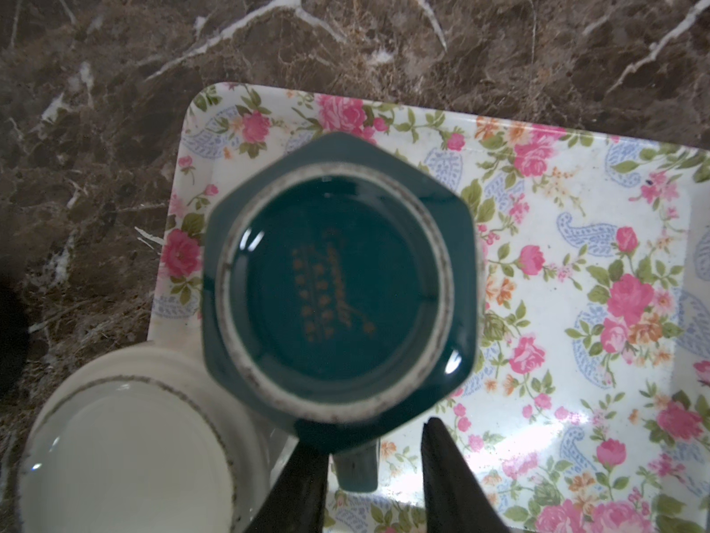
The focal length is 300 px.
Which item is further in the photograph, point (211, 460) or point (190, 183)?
point (190, 183)

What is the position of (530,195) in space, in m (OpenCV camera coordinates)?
(0.100, -0.038, 0.162)

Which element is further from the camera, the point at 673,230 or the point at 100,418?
the point at 673,230

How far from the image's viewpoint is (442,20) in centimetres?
17.5

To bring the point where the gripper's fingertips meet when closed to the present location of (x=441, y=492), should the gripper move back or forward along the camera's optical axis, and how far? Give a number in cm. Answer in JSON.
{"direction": "back", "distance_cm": 2.4}

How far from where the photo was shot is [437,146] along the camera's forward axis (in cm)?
17.0

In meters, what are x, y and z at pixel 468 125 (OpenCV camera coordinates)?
(0.062, -0.071, 0.157)

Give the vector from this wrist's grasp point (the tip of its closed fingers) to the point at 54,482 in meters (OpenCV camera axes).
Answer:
(-0.097, 0.010, 0.003)

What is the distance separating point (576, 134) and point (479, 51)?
0.073 m

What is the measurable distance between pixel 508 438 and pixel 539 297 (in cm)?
7.5

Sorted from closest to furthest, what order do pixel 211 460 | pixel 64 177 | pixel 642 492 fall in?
pixel 211 460 → pixel 642 492 → pixel 64 177

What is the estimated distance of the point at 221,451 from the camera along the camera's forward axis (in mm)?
92

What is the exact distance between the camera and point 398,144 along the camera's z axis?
173 mm

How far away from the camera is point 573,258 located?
158mm

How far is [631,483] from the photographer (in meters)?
0.152

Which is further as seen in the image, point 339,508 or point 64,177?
point 64,177

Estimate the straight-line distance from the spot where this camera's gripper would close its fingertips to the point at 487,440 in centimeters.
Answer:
10.2

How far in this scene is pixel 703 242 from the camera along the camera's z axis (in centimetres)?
14.7

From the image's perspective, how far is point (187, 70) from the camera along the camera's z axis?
19.1 cm

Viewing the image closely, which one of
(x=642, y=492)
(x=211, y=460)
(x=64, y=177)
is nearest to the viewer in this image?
(x=211, y=460)

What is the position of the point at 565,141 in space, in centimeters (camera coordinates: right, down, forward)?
(11.3, -6.3, 15.2)

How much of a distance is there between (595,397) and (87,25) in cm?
36.7

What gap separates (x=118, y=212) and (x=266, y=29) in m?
0.138

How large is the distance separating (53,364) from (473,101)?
0.959 feet

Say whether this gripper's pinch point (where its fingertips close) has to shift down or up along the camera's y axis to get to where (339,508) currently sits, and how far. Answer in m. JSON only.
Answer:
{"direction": "down", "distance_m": 0.073}

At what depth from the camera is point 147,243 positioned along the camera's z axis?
0.189m

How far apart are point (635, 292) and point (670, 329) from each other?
2.7 cm
